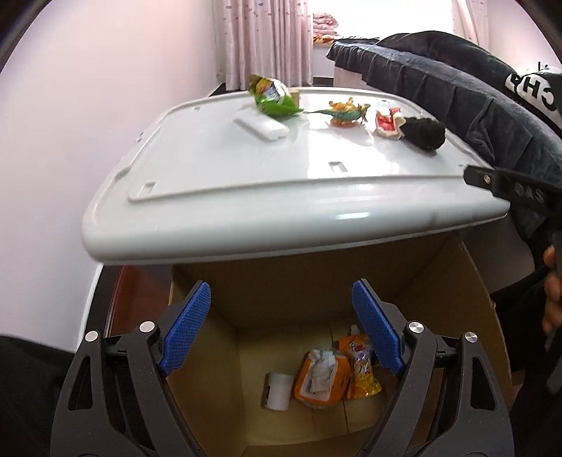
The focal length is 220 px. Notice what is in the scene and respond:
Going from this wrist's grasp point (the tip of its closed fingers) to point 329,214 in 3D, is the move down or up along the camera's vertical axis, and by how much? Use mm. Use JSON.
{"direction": "up", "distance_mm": 47}

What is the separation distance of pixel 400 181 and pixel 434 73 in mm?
442

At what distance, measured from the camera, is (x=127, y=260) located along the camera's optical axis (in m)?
0.170

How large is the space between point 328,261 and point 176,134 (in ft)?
1.069

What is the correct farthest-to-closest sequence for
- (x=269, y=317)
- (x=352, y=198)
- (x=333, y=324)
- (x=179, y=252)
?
1. (x=333, y=324)
2. (x=269, y=317)
3. (x=352, y=198)
4. (x=179, y=252)

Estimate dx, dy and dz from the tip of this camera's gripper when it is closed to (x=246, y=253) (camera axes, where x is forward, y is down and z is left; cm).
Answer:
(4.6, -1.5, 3.0)

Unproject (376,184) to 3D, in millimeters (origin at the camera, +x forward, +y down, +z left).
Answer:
(211, -47, -98)

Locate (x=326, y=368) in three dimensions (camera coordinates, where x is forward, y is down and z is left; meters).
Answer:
(0.349, 0.267, -0.082)

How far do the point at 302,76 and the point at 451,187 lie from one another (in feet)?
6.465

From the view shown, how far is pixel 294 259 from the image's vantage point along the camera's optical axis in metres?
0.223

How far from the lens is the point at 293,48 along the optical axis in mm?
1398

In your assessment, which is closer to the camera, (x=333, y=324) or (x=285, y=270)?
(x=285, y=270)

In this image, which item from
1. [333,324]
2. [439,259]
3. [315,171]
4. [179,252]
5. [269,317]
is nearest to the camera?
[179,252]

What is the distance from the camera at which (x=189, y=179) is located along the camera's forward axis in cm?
22.5

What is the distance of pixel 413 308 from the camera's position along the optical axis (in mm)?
332

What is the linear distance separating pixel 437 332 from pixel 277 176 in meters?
0.342

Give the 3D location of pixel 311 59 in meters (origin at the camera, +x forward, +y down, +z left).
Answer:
(1.506, -1.542, -0.251)

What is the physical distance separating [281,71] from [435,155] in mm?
1864

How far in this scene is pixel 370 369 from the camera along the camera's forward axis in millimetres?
336

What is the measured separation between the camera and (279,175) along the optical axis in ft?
0.729

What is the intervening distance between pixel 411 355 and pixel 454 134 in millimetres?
478

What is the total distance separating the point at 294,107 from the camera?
13.06 inches

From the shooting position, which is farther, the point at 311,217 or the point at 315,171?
the point at 315,171

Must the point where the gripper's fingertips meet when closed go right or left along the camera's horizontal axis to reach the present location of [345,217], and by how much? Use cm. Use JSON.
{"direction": "right", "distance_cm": 5.3}

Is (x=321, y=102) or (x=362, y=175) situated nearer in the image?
(x=362, y=175)

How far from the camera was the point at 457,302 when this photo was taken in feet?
0.716

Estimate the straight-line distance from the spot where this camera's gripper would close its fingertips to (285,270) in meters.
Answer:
0.109
